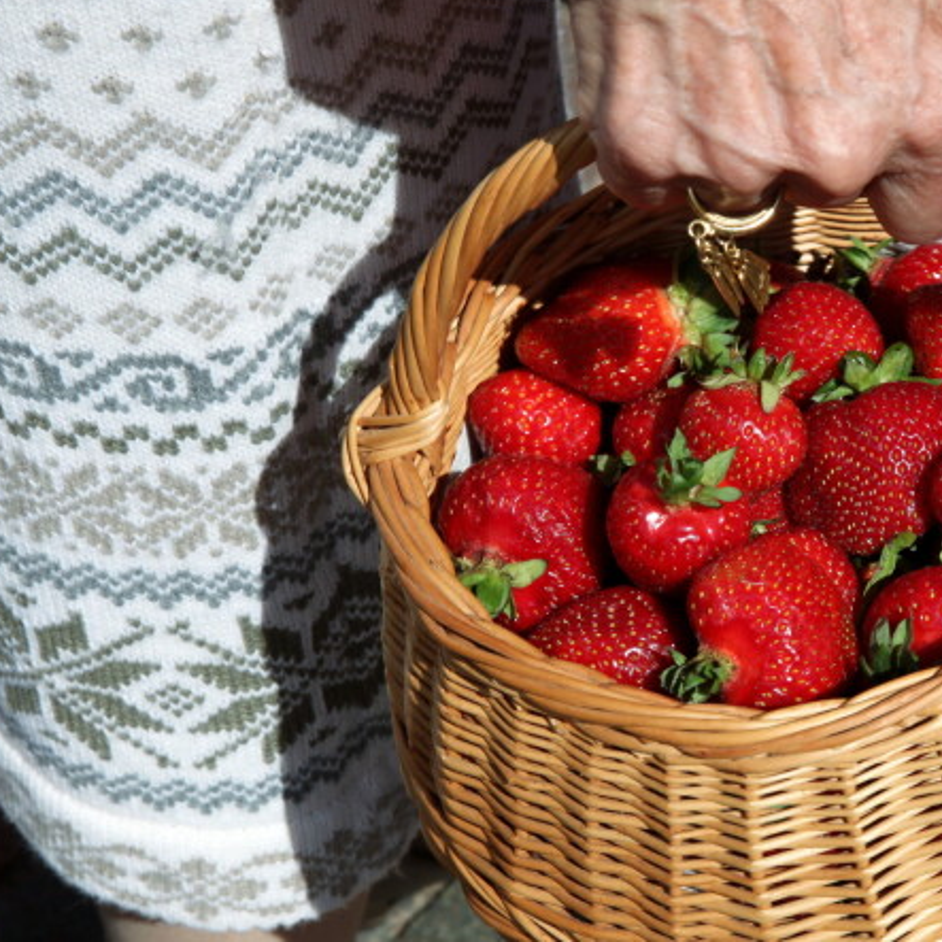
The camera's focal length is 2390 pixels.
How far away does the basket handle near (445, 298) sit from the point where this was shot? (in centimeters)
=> Roughly 50.7 cm.
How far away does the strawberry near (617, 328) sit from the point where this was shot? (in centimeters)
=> Roughly 56.7 cm.
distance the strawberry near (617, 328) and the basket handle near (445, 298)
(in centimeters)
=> Roughly 6.9 cm.
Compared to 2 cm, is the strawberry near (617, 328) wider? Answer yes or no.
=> Yes.
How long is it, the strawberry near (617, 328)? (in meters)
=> Roughly 0.048 m.
